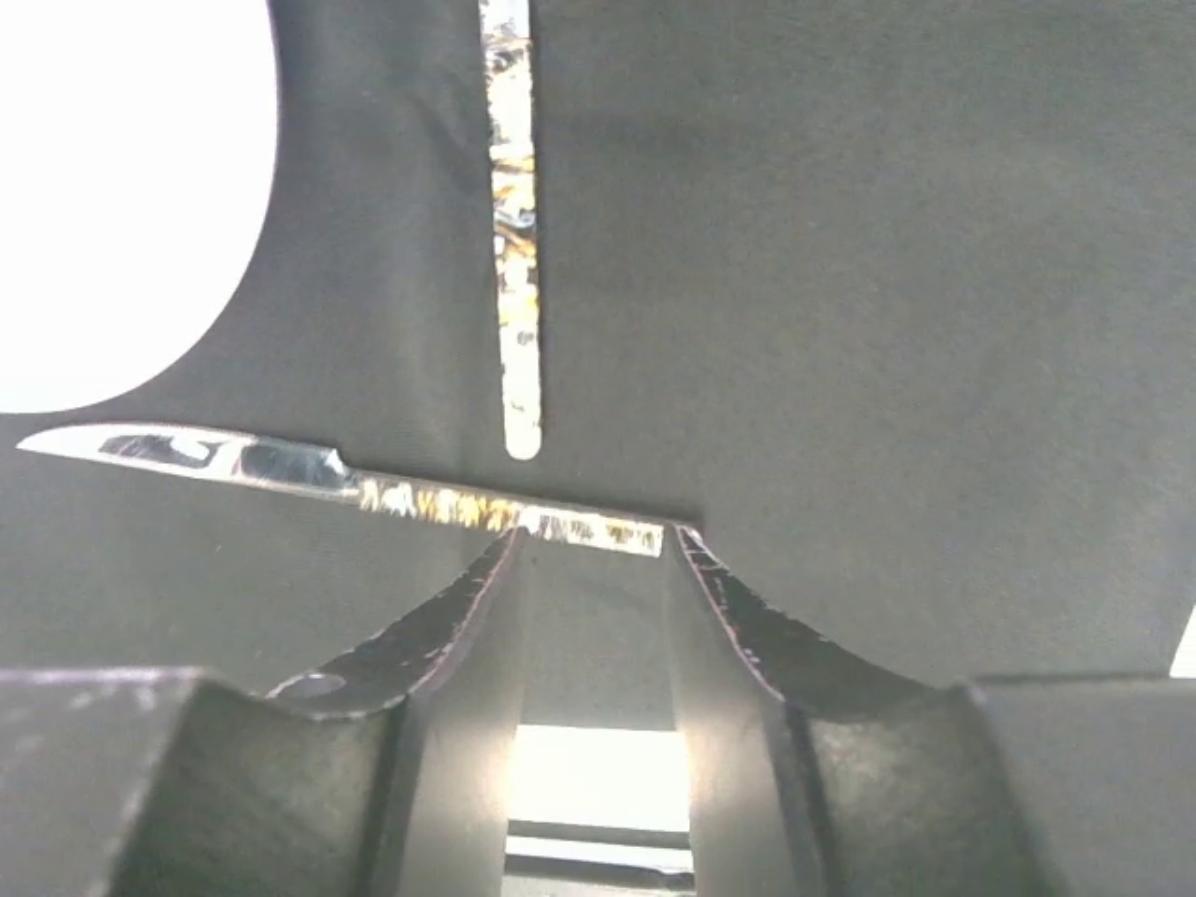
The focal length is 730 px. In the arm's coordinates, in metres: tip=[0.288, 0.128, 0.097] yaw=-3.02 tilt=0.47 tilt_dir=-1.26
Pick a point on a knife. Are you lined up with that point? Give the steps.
Knife: pixel (197, 453)
Going straight down, the gripper lands at: (623, 408)
Gap right in the picture ≈ -0.145 m
Gap up in the picture ≈ -0.021 m
Picture right, in the arm's axes = (cos(yaw), sin(yaw)) = (cos(-3.02), sin(-3.02)) = (-0.993, -0.121)
Picture up, in the arm's axes = (-sin(yaw), cos(yaw)) = (0.121, -0.993)
Move = gap right · picture right + gap up · picture up = -0.145 · (-0.993, -0.121) + (-0.021) · (0.121, -0.993) = (0.141, 0.038) m
New position = tip + move = (0.288, 0.128) + (0.141, 0.038) = (0.429, 0.166) m
Distance to move = √(0.141² + 0.038²) = 0.146 m
Lined up (within 0.02 m)? 0.146 ≥ 0.02, so no
